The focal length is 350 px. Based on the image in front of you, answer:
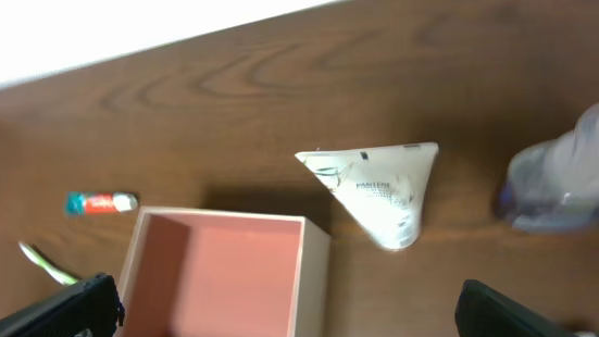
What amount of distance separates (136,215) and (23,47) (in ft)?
1.42

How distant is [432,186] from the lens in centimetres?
38.0

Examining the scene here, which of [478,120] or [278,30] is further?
[278,30]

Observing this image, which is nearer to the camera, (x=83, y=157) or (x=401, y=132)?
(x=401, y=132)

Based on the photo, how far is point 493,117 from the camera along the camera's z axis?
0.39 metres

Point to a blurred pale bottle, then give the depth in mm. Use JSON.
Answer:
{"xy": [569, 178], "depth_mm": 231}

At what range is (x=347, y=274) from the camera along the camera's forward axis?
37.4 centimetres

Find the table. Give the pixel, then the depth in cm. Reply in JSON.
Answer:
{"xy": [373, 309], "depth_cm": 35.4}

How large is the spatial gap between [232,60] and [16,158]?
1.544 feet

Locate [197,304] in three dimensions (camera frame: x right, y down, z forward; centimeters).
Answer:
(-12.4, 16.5, 41.6)

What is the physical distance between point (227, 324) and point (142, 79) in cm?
43.3

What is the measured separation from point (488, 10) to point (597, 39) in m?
0.11

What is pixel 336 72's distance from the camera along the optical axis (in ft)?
1.55

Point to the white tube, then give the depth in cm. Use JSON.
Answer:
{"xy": [378, 189], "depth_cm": 22.2}

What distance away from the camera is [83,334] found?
0.260 ft

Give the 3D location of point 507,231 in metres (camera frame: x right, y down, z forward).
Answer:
(0.197, 0.060, 0.341)

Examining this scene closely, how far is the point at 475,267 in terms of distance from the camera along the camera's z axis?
33.9cm

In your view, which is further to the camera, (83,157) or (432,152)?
(83,157)

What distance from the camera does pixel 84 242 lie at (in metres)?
0.51

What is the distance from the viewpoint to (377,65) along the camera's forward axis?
0.46m
